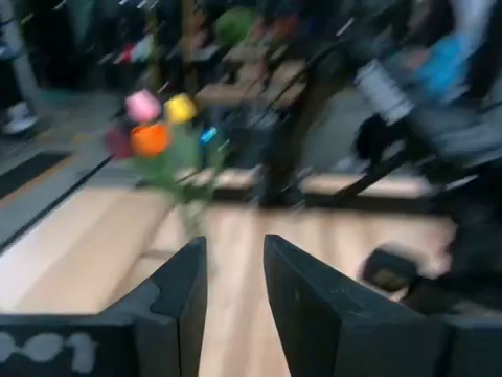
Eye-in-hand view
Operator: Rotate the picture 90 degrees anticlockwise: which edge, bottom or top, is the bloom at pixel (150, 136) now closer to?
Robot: bottom
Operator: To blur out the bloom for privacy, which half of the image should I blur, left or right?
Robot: left
